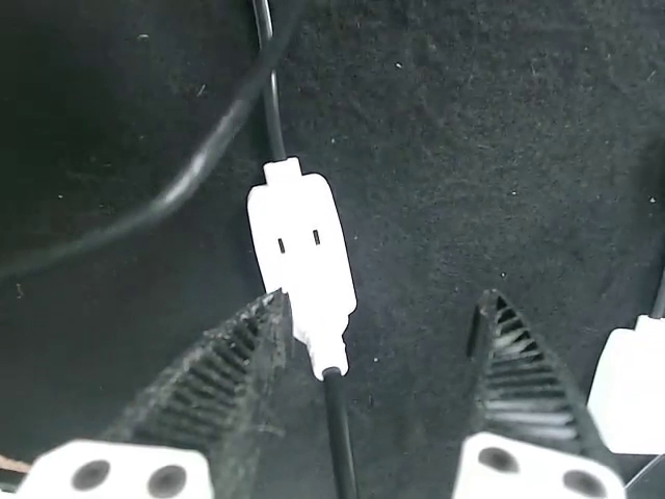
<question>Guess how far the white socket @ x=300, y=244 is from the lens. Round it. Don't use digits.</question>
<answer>fifteen centimetres</answer>
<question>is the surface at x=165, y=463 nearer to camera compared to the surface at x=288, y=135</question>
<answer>yes</answer>
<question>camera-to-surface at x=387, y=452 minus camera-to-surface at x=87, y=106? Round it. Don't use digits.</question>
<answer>five centimetres</answer>
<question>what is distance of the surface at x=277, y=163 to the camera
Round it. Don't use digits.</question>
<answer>sixteen centimetres</answer>
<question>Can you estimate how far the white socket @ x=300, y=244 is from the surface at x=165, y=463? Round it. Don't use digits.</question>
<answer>nine centimetres</answer>
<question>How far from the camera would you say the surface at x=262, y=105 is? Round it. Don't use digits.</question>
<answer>sixteen centimetres</answer>
